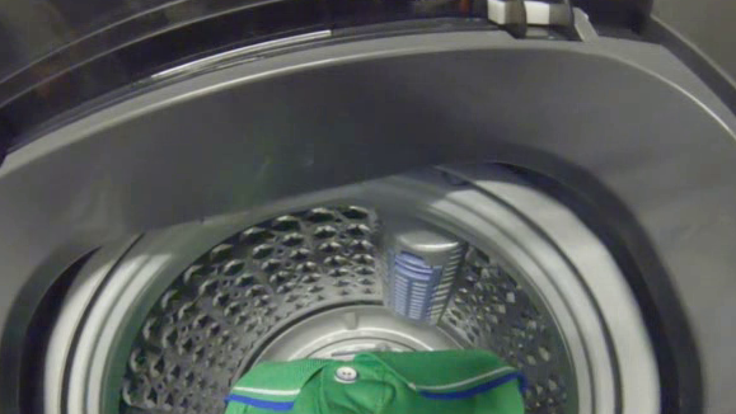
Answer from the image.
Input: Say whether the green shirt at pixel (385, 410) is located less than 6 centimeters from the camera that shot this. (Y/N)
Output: N
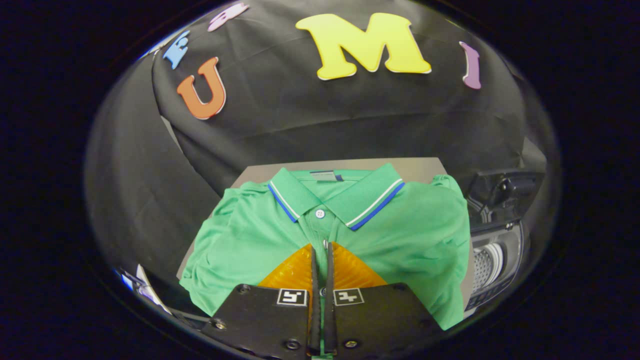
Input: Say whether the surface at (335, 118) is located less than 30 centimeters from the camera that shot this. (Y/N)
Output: N
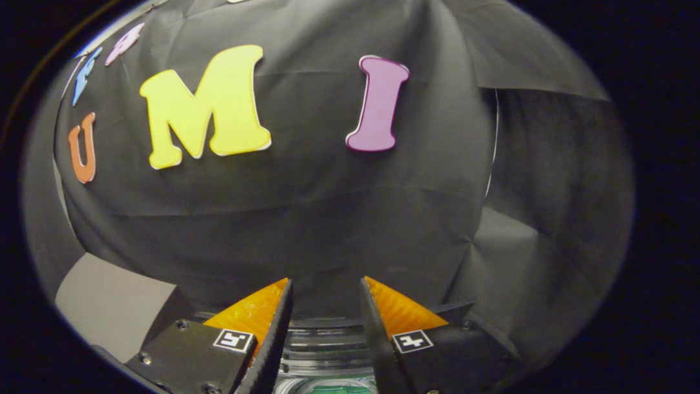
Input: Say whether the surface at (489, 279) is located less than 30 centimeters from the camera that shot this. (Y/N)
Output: N
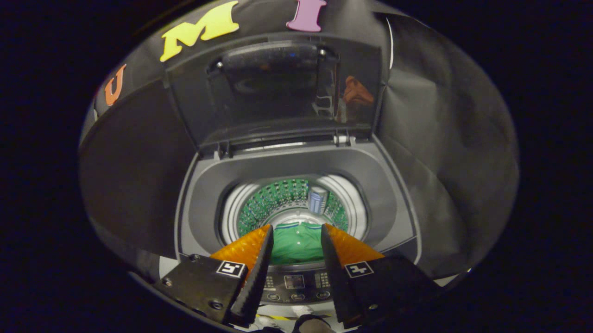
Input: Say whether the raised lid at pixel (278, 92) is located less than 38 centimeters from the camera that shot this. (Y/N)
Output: Y
